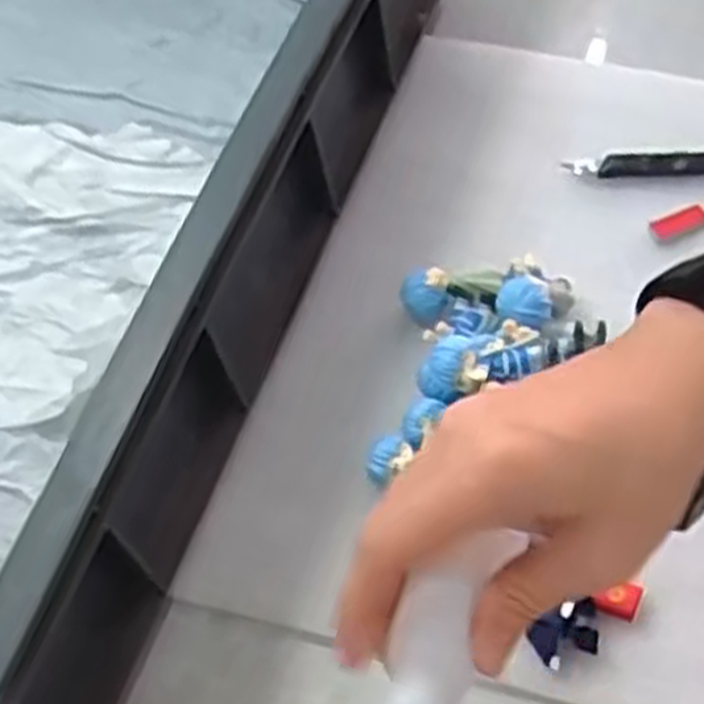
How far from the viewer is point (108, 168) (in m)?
0.668

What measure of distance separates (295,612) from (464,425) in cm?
24.0

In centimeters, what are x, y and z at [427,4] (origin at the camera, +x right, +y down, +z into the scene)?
(5.3, -23.1, 71.7)

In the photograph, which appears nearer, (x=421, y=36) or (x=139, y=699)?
(x=139, y=699)

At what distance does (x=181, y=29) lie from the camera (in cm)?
74.3

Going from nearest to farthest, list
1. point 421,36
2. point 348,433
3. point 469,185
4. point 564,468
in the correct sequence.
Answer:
1. point 564,468
2. point 348,433
3. point 469,185
4. point 421,36

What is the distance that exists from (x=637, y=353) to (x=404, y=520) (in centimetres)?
8.5

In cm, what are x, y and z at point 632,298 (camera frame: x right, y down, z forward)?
(15.9, -3.0, 58.4)

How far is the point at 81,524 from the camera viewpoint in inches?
16.86

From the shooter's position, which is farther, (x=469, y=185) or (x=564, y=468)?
(x=469, y=185)

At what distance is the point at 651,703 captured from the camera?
461 millimetres

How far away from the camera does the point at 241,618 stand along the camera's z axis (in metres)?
0.509

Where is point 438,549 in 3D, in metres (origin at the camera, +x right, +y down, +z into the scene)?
(0.024, 0.054, 0.286)

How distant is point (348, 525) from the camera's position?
522 mm

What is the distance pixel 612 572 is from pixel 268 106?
13.04 inches

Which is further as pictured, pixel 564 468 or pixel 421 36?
pixel 421 36

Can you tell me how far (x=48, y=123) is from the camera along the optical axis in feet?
2.274

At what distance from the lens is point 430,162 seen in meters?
0.633

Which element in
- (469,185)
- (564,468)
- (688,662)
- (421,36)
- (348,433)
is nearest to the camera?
(564,468)

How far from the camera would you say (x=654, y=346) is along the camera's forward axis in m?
0.303

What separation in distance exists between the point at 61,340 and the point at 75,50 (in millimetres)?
238

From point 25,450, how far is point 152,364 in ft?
0.449

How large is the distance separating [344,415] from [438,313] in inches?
2.98
